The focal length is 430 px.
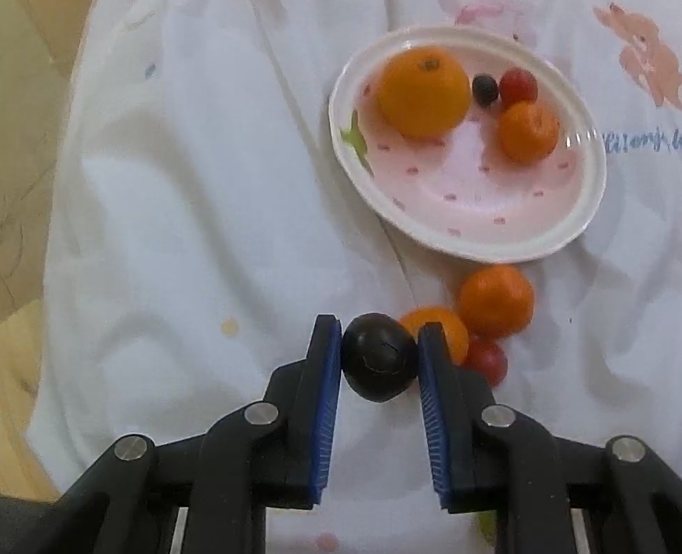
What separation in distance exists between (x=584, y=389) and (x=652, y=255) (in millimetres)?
110

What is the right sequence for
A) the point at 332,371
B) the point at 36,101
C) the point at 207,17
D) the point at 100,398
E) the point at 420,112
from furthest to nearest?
the point at 36,101
the point at 207,17
the point at 420,112
the point at 100,398
the point at 332,371

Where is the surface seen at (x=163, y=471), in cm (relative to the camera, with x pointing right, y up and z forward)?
(-3.5, -3.9, 7.4)

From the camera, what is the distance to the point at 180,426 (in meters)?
0.205

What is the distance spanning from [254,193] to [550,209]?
0.626ft

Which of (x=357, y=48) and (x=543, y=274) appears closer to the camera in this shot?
(x=543, y=274)

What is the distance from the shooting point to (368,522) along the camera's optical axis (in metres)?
0.199

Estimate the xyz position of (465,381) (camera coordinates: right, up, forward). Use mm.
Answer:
(28, -24, 94)

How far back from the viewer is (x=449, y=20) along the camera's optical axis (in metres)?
0.315

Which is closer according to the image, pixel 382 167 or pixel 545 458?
pixel 545 458

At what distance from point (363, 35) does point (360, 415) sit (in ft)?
0.887

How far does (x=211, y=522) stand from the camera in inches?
2.26

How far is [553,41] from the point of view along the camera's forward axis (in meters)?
0.308

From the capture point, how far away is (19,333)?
564 mm

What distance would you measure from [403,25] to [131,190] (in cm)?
23.8

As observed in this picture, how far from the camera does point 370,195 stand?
0.795 ft

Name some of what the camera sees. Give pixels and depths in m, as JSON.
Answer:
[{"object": "pink plate", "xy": [467, 223], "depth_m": 0.265}, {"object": "dark plum", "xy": [379, 357], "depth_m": 0.114}, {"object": "mandarin", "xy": [528, 132], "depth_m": 0.258}, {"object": "white printed cloth", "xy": [249, 139], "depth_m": 0.258}, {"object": "dark berry", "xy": [486, 90], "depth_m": 0.284}, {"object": "red fruit", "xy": [489, 361], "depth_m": 0.222}]

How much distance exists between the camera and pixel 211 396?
0.699 feet
